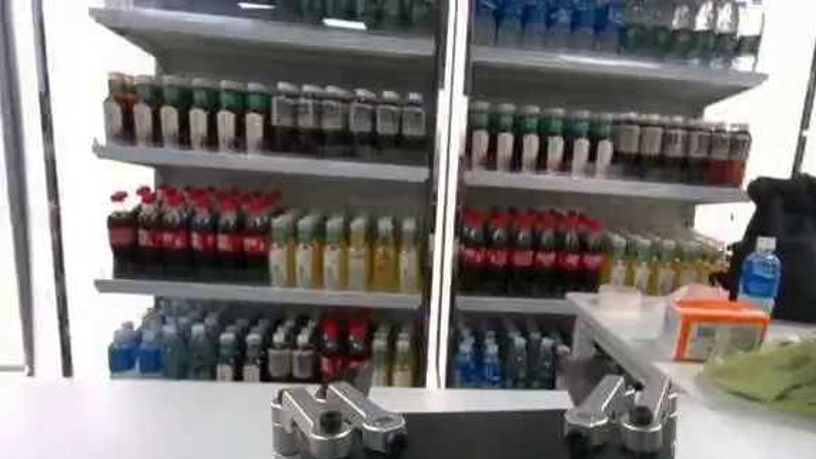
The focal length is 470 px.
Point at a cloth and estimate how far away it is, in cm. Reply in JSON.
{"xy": [782, 375], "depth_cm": 63.8}
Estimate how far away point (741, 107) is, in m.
1.795
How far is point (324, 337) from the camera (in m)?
1.375
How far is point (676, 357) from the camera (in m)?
0.795
